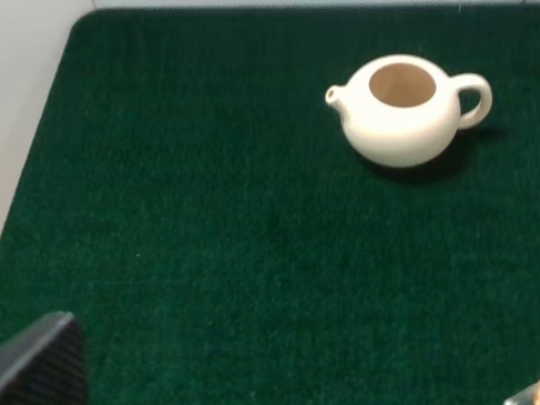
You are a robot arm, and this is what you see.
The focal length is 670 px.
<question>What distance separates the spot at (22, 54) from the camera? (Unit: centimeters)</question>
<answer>about 62.3 cm</answer>
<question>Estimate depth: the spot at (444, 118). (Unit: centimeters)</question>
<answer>about 46.8 cm</answer>
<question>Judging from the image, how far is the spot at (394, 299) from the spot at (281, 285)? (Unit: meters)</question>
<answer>about 0.074 m</answer>
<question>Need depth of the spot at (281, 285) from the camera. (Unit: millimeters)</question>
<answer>about 446 mm</answer>
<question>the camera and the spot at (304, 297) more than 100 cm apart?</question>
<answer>nope</answer>
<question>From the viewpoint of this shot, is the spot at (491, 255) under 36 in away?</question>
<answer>yep</answer>
